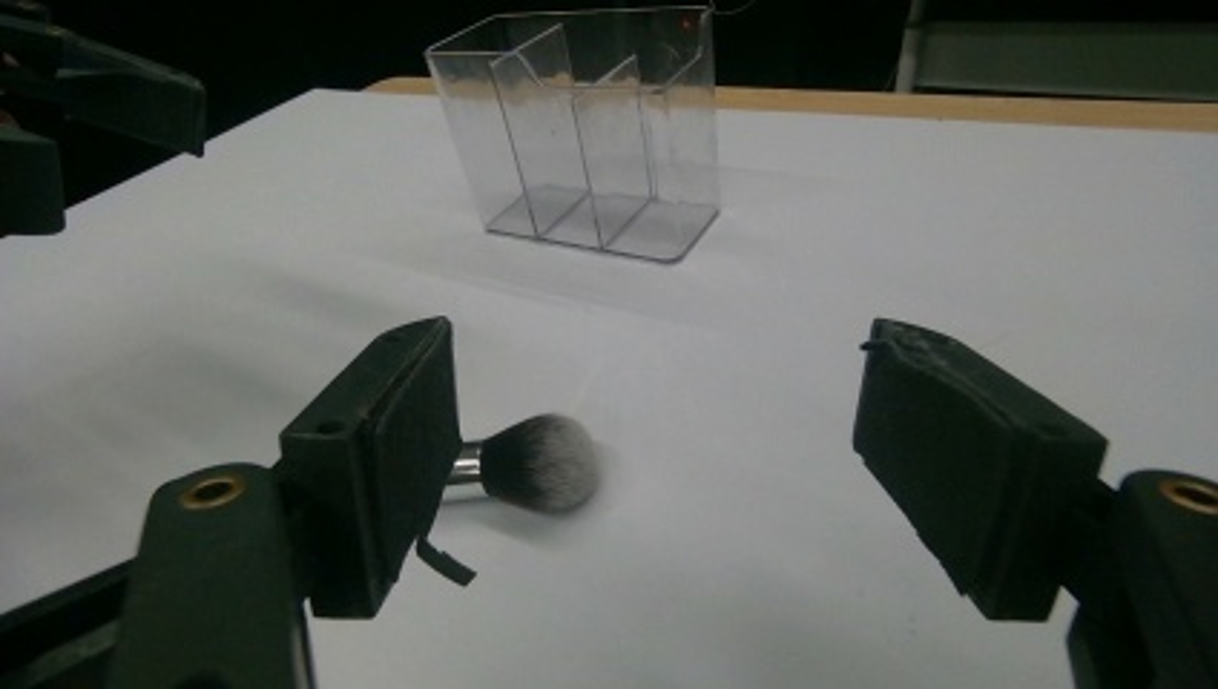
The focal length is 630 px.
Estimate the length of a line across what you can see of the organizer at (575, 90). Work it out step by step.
Real span ≈ 13.2 cm
Edges: (456, 142), (714, 131)
Apparent span = √((714 - 456)² + (142 - 131)²) = 258 px
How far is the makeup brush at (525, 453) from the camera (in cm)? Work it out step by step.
Real span ≈ 2.7 cm
Edges: (519, 502), (531, 417)
Apparent span = √((531 - 519)² + (502 - 417)²) = 86 px
Depth = focal length × real span / apparent span = 630 × 2.7 / 86 = 19.8 cm
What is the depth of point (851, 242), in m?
0.297
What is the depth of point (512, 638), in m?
0.178
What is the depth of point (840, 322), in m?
0.256
